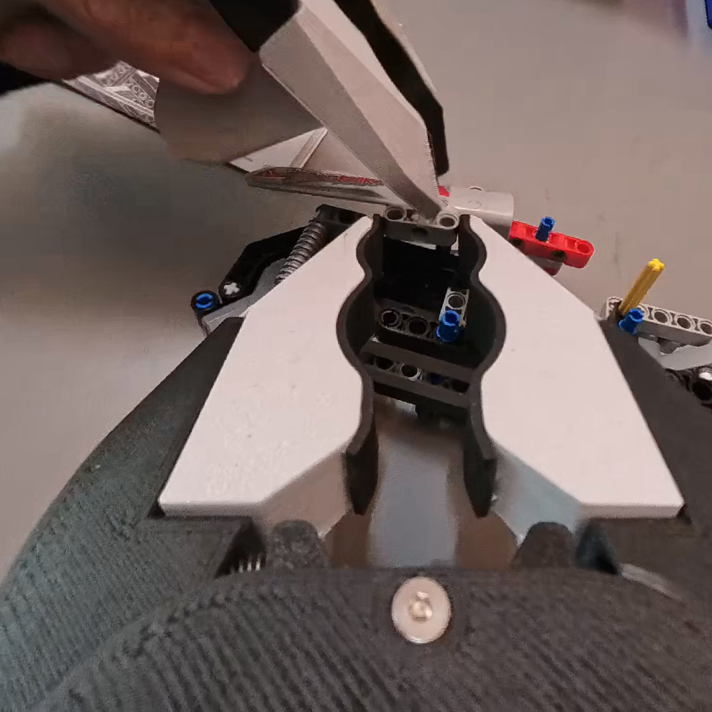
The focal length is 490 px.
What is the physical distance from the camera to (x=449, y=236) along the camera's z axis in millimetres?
140

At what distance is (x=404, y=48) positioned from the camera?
0.444ft

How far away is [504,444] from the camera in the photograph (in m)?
0.072

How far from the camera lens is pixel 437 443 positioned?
18.3 centimetres

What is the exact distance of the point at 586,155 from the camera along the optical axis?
0.228 metres

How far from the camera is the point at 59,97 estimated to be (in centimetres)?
20.8

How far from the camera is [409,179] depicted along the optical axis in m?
0.122

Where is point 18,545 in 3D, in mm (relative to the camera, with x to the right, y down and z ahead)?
(-92, 49, 166)

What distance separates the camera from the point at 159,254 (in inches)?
7.59

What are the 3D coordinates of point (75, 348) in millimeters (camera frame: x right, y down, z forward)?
(-91, -6, 181)

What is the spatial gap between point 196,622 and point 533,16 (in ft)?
1.077

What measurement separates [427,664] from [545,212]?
0.208 metres

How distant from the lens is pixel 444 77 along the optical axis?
0.234 metres

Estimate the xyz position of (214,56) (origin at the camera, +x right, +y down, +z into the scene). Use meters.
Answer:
(-0.031, -0.067, 0.105)
